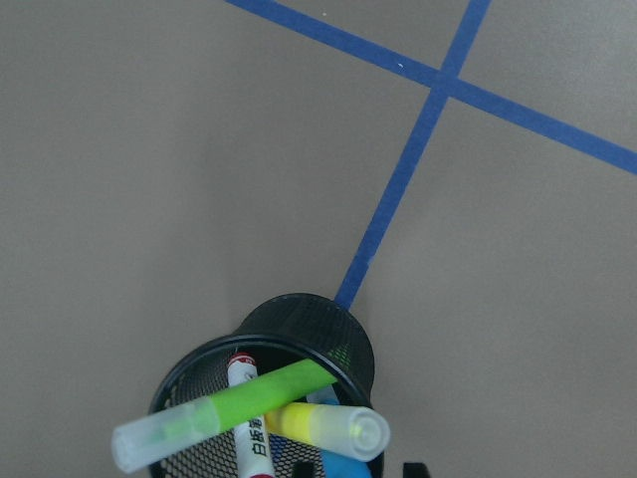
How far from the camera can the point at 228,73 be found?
25.8cm

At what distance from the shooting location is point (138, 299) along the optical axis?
0.273m

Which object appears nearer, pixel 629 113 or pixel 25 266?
pixel 629 113

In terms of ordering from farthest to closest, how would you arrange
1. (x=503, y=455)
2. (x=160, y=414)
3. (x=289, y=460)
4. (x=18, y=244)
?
(x=18, y=244) > (x=503, y=455) > (x=289, y=460) > (x=160, y=414)

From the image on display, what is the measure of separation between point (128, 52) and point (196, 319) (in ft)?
0.522

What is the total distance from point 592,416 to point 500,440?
51 millimetres

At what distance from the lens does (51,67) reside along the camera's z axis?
0.886 ft

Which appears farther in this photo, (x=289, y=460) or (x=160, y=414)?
(x=289, y=460)

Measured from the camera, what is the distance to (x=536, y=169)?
0.241m

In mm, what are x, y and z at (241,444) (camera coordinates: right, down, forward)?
(-33, 90, 198)

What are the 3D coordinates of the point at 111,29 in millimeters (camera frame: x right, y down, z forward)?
(-119, -120, 264)

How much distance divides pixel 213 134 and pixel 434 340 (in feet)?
0.555

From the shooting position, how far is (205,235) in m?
0.266

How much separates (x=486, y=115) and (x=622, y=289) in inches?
4.58

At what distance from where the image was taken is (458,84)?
0.243 metres

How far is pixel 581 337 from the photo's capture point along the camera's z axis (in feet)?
0.803

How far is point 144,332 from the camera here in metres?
0.274

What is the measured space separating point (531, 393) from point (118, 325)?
24.0cm

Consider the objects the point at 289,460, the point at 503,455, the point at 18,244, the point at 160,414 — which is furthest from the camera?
the point at 18,244

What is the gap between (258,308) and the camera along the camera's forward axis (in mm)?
257

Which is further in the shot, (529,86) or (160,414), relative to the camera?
(529,86)

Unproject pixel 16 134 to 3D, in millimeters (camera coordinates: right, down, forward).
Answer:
(-182, -62, 275)

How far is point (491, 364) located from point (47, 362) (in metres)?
0.264
